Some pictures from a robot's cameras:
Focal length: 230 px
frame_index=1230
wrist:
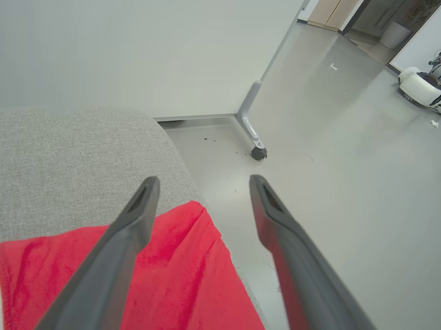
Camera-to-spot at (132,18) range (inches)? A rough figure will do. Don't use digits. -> twenty inches
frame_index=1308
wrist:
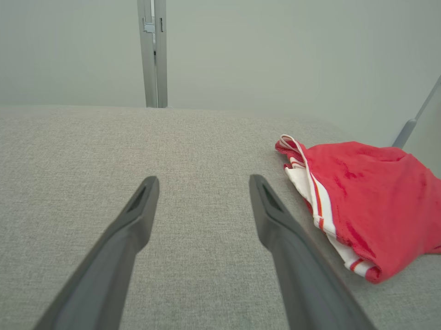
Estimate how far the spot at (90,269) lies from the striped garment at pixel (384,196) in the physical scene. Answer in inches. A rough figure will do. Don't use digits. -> eleven inches
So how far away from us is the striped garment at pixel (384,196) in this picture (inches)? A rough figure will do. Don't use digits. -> ten inches
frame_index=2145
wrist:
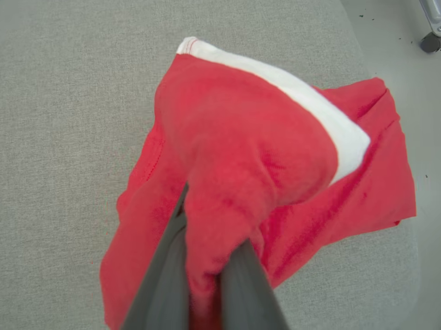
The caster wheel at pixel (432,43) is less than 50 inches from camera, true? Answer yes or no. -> yes
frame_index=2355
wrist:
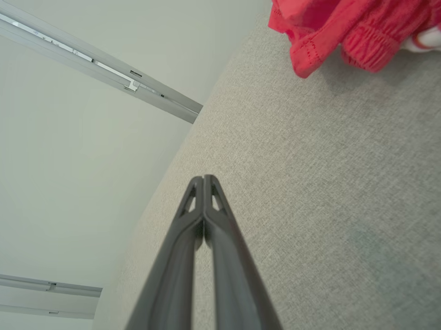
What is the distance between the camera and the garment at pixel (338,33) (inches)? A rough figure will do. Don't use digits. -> five inches
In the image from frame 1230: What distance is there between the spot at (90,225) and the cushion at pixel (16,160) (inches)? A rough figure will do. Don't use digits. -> four inches
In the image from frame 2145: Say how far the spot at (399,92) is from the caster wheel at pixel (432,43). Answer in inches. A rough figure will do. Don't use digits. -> nine inches
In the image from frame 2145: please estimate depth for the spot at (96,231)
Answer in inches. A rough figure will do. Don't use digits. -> nine inches
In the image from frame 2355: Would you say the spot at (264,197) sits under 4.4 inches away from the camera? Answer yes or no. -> no
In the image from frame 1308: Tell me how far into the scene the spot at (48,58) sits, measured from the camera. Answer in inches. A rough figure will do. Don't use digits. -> twenty-four inches
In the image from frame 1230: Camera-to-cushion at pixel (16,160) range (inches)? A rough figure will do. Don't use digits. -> nine inches
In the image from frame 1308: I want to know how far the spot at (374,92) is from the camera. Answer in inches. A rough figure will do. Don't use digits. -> thirty-three inches
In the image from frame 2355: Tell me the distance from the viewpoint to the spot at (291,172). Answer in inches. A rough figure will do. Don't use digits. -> seven inches
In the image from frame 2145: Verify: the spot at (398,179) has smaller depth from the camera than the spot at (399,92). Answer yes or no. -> yes
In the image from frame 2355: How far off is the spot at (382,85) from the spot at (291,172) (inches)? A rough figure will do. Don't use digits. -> three inches
